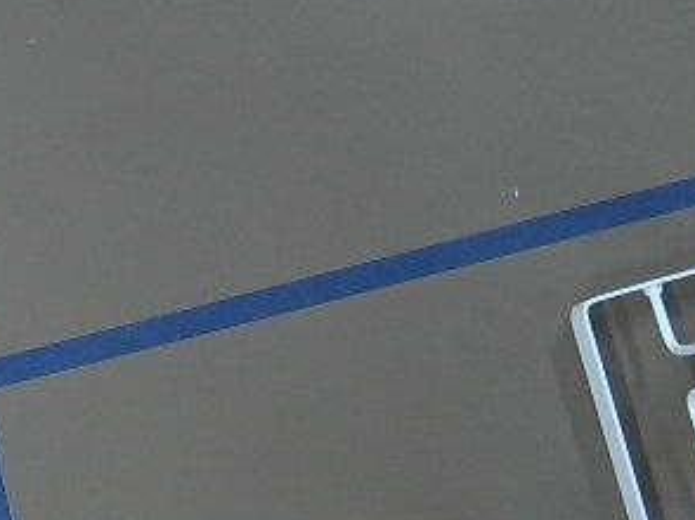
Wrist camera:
Query: Tell me the distance from the camera to the spot at pixel (627, 336).
Result: Approximately 38.5 centimeters.
Query: Please tell me the depth of the spot at pixel (140, 514) as seen from the camera.
Result: Approximately 36.3 centimeters.
Query: From the camera, how far is the spot at pixel (187, 3)?
Result: Approximately 39.1 centimeters.
Query: i need the depth for the spot at pixel (244, 91)
Result: Approximately 38.8 centimeters.
